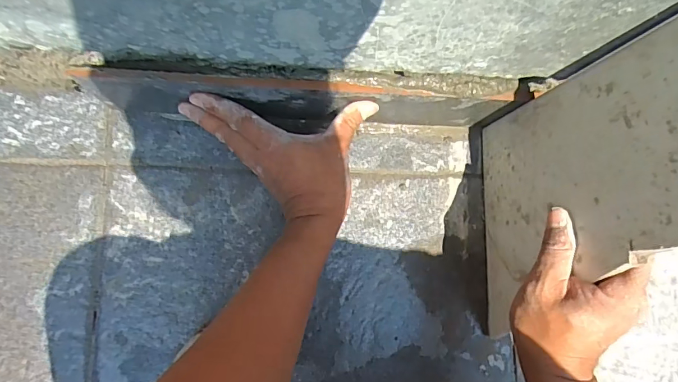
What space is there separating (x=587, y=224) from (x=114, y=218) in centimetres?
40.0

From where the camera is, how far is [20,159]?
1.335ft

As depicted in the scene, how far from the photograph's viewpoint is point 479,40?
287 millimetres

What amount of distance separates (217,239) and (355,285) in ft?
0.464

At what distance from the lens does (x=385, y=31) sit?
27.8 cm

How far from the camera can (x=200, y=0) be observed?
0.249 metres

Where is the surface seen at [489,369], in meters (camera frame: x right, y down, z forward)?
(0.150, 0.178, 0.435)

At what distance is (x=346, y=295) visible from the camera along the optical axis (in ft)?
1.399

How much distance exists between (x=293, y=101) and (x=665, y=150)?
27.2cm

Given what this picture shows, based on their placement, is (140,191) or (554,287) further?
(140,191)

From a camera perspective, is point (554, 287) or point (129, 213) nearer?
point (554, 287)

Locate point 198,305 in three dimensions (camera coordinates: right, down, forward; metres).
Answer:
(-0.133, 0.108, 0.410)

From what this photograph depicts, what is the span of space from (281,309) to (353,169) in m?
0.183

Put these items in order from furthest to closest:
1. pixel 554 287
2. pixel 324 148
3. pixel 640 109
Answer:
pixel 324 148
pixel 554 287
pixel 640 109

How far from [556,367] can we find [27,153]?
48.0 cm

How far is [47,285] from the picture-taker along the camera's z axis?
0.394m

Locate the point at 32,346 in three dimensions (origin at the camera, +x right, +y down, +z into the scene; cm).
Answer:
(-27.4, 13.9, 38.8)

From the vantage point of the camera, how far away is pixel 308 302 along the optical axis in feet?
1.066

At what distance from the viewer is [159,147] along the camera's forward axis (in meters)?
0.422

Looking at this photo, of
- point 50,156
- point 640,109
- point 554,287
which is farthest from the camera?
point 50,156

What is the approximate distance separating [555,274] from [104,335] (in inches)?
15.18

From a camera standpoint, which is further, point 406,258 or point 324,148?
point 406,258

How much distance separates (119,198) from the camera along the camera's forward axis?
413mm
